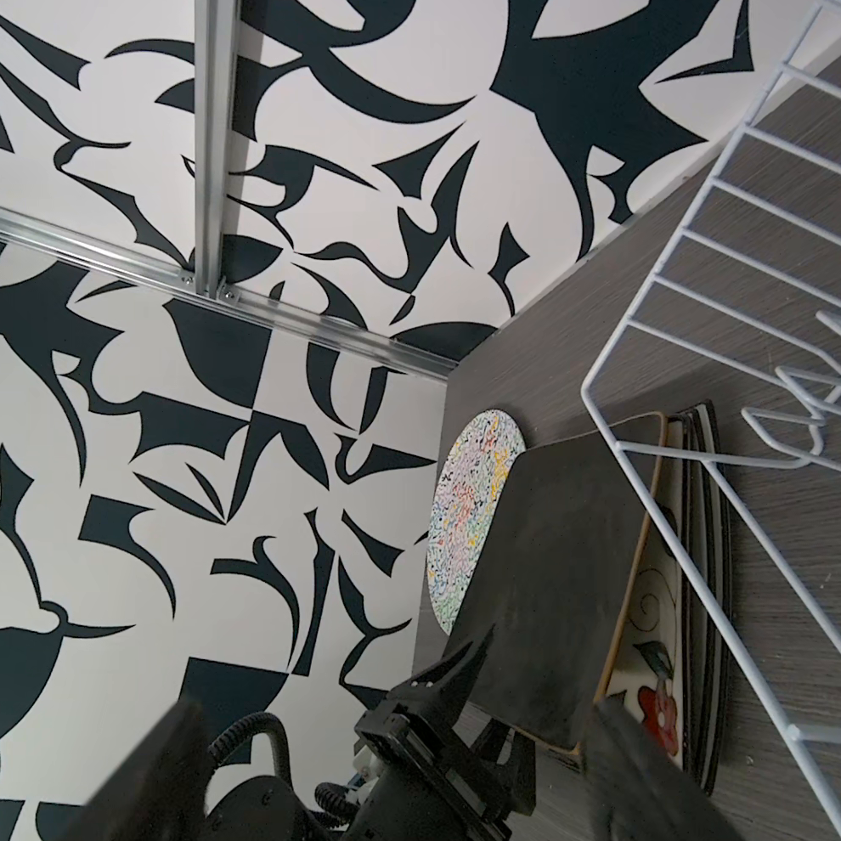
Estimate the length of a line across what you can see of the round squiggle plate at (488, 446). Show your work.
Real size ~ 24.5 cm
Edge pixels: (429, 590), (501, 412)
Size in the image = sqrt((501 - 429)**2 + (590 - 412)**2) = 192 px
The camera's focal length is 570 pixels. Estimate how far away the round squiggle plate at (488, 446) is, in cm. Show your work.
Depth = focal length * real size / size in the image = 570 * 24.5 / 192 = 72.7 cm
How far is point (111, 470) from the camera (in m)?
0.77
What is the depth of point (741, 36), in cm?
41.1
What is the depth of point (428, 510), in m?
0.91
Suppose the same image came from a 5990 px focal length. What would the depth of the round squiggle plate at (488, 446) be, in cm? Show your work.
Depth = focal length * real size / size in the image = 5990 * 24.5 / 192 = 764.3 cm
